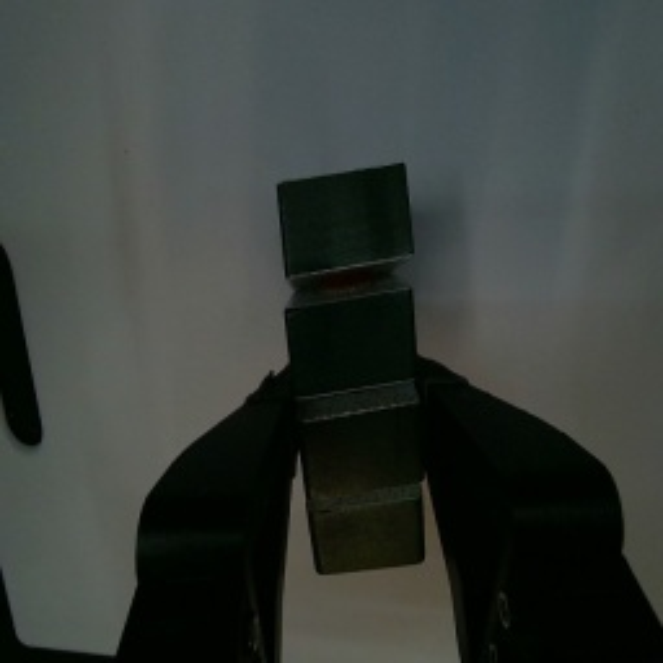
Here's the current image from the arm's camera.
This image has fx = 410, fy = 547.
Q1. Tell me which of the toy sushi roll located at (350, 231) and the surface at (262, 314) is more distant from the lens. Format: JSON
A1. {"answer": "surface at (262, 314)"}

Q2. Tell me which of the surface at (78, 40) and the surface at (335, 268) is more distant from the lens. Format: JSON
A2. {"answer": "surface at (78, 40)"}

Q3. Tell me which of the surface at (278, 84) and the surface at (374, 402) is more distant from the lens. Format: JSON
A3. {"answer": "surface at (278, 84)"}

Q4. Between the toy sushi roll located at (350, 231) and the white cutting board located at (156, 185), how far is it? Measure in cm. Format: JSON
A4. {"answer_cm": 11.0}

Q5. From the camera, how far is the white cutting board located at (156, 185)? Measure in cm. Format: JSON
A5. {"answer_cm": 17.6}

Q6. Can you tell if the surface at (185, 389) is more than 11 centimetres away from the camera? Format: JSON
A6. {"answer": true}

Q7. The surface at (350, 630) — depth? Measure in cm. Format: JSON
A7. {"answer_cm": 20.4}

Q8. How far is the surface at (262, 314) from the surface at (374, 402)? Measure in cm. Format: JSON
A8. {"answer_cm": 8.5}

